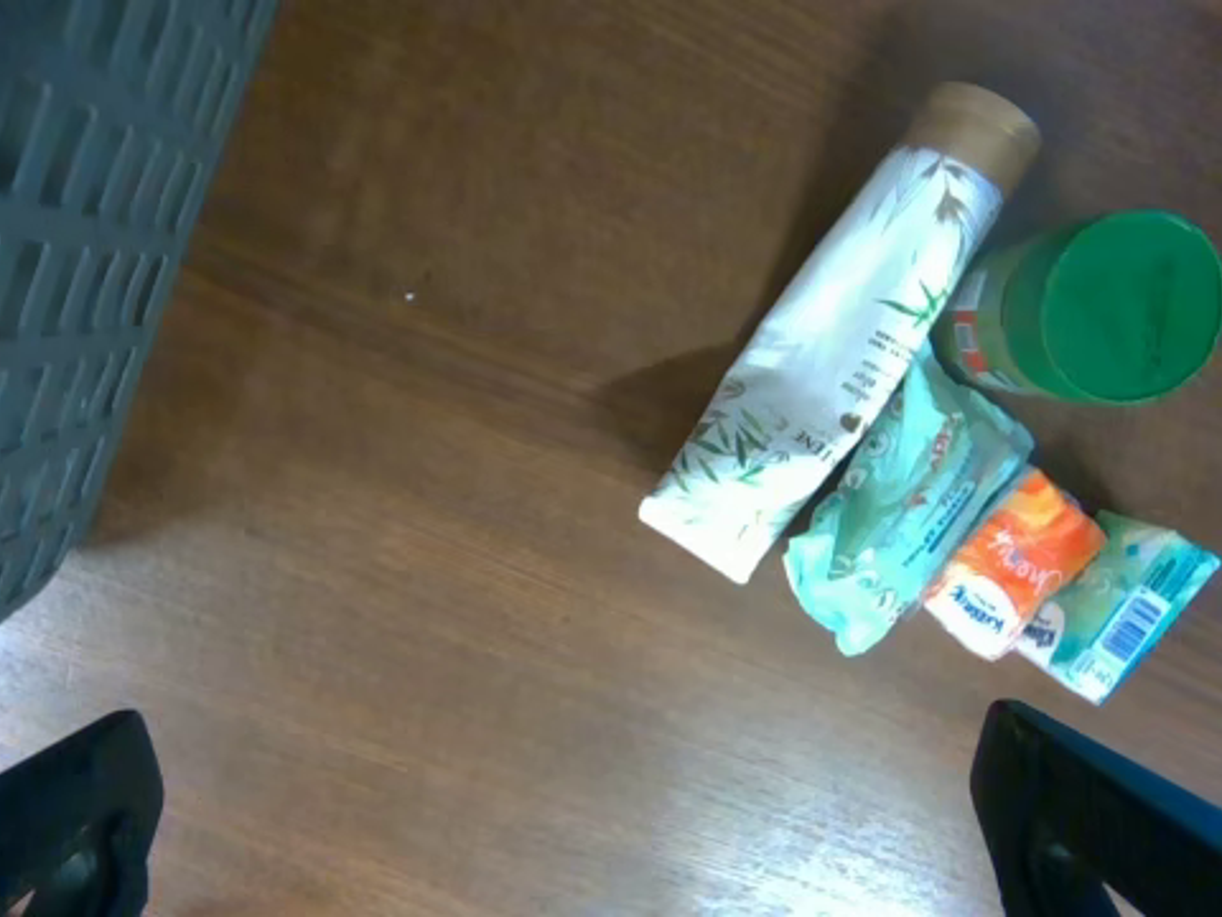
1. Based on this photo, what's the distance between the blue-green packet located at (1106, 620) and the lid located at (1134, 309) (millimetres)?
130mm.
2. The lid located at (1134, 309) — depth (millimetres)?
280mm.
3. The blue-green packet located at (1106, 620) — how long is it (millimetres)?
75mm.
